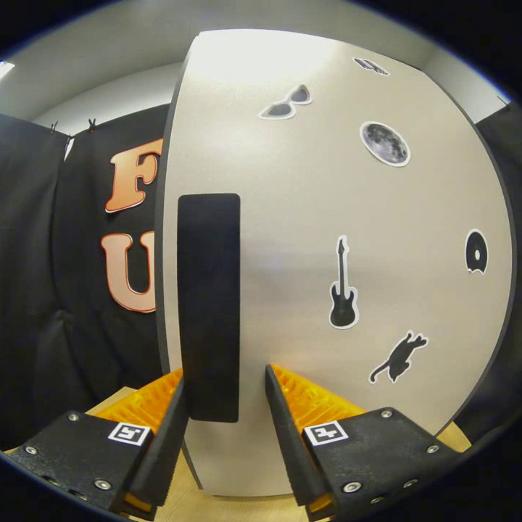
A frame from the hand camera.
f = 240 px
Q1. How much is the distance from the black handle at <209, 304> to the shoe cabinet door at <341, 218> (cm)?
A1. Around 10.2 centimetres.

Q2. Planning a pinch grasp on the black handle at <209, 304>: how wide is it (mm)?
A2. Maybe 32 millimetres.

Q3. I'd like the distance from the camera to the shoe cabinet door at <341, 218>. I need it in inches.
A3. Roughly 5.4 inches from the viewpoint.

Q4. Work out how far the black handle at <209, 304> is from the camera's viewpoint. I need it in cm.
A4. 12.3 centimetres.

